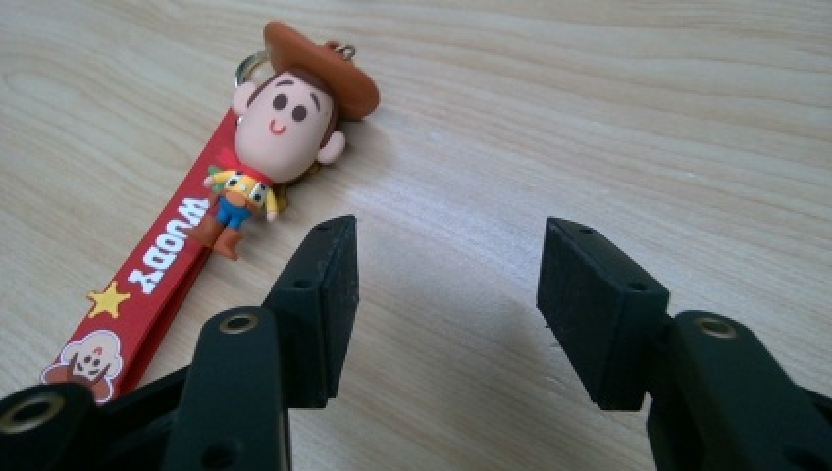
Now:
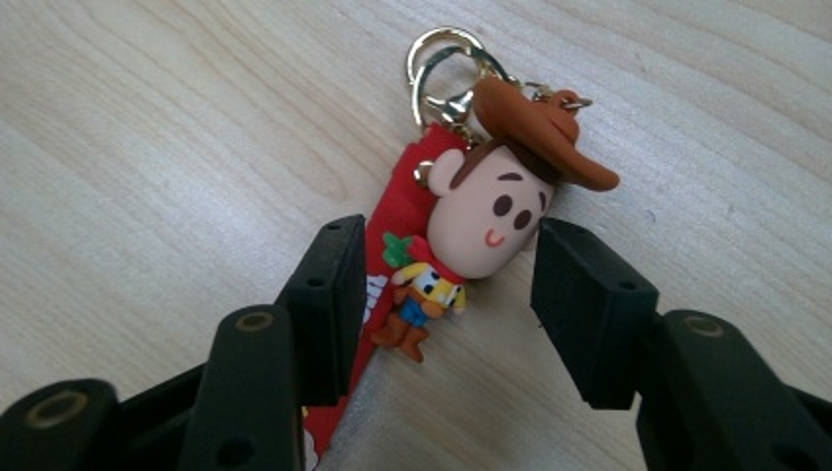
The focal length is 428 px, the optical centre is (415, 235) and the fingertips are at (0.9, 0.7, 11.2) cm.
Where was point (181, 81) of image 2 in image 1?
[70, 115]
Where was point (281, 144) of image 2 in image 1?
[142, 140]
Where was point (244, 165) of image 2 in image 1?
[110, 160]
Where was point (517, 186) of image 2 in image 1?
[291, 88]
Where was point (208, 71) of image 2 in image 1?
[93, 106]
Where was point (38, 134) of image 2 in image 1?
out of view
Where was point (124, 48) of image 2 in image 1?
[31, 102]
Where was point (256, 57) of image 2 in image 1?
[131, 92]
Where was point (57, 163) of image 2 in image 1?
out of view
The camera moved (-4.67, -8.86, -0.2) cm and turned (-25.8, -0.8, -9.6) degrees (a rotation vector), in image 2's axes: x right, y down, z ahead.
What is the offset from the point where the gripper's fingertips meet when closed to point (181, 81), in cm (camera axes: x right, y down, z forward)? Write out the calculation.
Match in image 1: (70, 115)
Lens distortion: small
Corrected for the turn = (70, 115) rotated by (25.8, 0.8, 9.6) degrees = (21, -223)
Parallax in y = -223 - 81 = -304 px
Pixels from centre = -223 - 235 = -458 px
Depth = (focal length × move down - pixels from centre × move ahead) / parallax = (428 × (-8.86) - (-458) × (-0.2)) / (-304) = (-3792.08 - 91.6) / (-304) = -3883.68 / (-304) = 12.8 cm
Right of the camera = (x - centre x) × depth / focal length = (181 - 415) × 12.8 / 428 = -7.0 cm
Down from the camera = (y - centre y) × depth / focal length = (81 - 235) × 12.8 / 428 = -4.6 cm
From the fingertips = (right, down, depth) - fingertips = (-7.0, -4.6, 12.8) - (0.9, 0.7, 11.2) = (-7.9, -5.3, 1.6) cm
Between the fingers? no
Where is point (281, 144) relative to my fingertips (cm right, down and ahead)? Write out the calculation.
Match in image 1: (142, 140)
Lens distortion: small
Corrected for the turn = (142, 140) rotated by (25.8, 0.8, 9.6) degrees = (120, -163)
Parallax in y = -163 - 144 = -307 px
Pixels from centre = -163 - 235 = -398 px
Depth = (focal length × move down - pixels from centre × move ahead) / parallax = (428 × (-8.86) - (-398) × (-0.2)) / (-307) = (-3792.08 - 79.6) / (-307) = -3871.68 / (-307) = 12.6 cm
Right of the camera = (x - centre x) × depth / focal length = (281 - 415) × 12.6 / 428 = -3.9 cm
Down from the camera = (y - centre y) × depth / focal length = (144 - 235) × 12.6 / 428 = -2.7 cm
From the fingertips = (right, down, depth) - fingertips = (-3.9, -2.7, 12.6) - (0.9, 0.7, 11.2) = (-4.8, -3.4, 1.4) cm
Between the fingers? no
